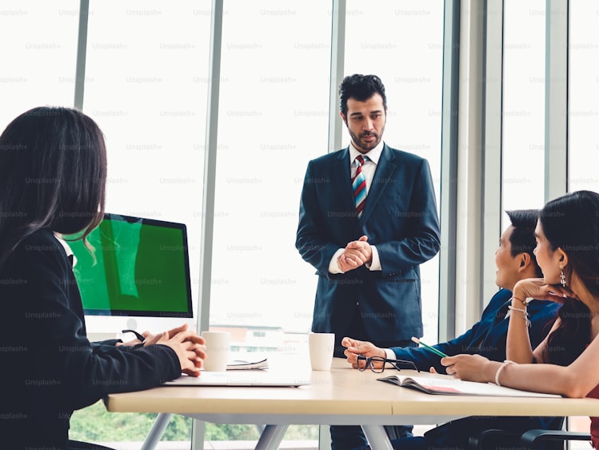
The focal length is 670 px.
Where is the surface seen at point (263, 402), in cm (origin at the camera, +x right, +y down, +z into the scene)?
(-6, 30, 115)

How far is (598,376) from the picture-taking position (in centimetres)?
139

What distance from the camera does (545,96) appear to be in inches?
131

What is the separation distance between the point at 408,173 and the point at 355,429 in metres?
1.14

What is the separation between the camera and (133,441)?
3.81 metres

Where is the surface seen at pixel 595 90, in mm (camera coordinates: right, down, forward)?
(1356, -614, 3056)

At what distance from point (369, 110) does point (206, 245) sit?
131 centimetres

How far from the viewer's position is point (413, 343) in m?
2.91

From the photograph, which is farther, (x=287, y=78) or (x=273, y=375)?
(x=287, y=78)

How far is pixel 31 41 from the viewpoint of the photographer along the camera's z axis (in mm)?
3814

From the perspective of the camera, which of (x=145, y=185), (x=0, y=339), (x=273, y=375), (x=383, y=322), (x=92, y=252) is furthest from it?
(x=145, y=185)

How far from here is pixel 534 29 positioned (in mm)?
3581

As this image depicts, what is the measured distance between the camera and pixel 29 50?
380 cm

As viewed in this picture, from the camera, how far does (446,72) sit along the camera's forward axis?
421 centimetres

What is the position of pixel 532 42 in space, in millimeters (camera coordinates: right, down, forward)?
(1258, -988, 3608)

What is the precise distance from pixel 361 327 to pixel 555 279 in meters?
1.20

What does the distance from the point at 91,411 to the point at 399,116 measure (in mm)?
2469

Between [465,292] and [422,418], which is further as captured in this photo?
[465,292]

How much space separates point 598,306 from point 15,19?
11.4 feet

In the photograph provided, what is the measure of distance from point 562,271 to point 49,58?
123 inches

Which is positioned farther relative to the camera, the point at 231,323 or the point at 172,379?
the point at 231,323

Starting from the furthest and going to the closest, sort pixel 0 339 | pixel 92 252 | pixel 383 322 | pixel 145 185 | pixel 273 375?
pixel 145 185
pixel 383 322
pixel 92 252
pixel 273 375
pixel 0 339

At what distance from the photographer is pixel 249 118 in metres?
3.97
